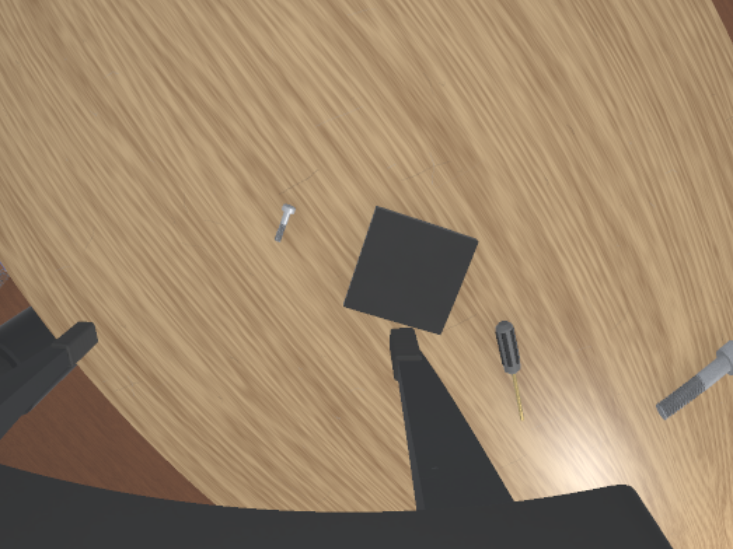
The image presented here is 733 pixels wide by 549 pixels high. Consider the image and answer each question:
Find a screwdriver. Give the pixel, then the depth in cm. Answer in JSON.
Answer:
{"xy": [509, 355], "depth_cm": 34.5}

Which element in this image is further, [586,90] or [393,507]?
[393,507]

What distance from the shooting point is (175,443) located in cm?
39.2

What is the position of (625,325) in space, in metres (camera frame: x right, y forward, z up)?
(0.225, 0.356, -0.046)

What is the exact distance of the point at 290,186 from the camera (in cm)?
31.8

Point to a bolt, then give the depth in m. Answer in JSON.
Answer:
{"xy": [285, 220], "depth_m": 0.318}

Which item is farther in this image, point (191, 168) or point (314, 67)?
point (191, 168)

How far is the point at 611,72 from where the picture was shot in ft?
0.95

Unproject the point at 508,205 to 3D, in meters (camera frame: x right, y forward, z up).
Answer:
(0.103, 0.323, 0.050)

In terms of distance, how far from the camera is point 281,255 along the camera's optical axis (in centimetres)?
33.4

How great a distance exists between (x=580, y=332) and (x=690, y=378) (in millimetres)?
158

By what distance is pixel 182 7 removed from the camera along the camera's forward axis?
0.27m

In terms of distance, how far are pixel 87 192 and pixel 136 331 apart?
0.12m

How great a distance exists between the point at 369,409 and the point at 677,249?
299 millimetres

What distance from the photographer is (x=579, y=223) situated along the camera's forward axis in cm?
32.7

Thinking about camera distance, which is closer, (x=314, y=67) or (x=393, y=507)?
(x=314, y=67)

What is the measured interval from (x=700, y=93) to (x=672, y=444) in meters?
0.36

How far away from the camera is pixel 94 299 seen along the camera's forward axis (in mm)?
345

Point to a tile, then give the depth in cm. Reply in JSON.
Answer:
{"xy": [409, 270], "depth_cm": 32.9}

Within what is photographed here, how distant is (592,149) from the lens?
1.014 ft
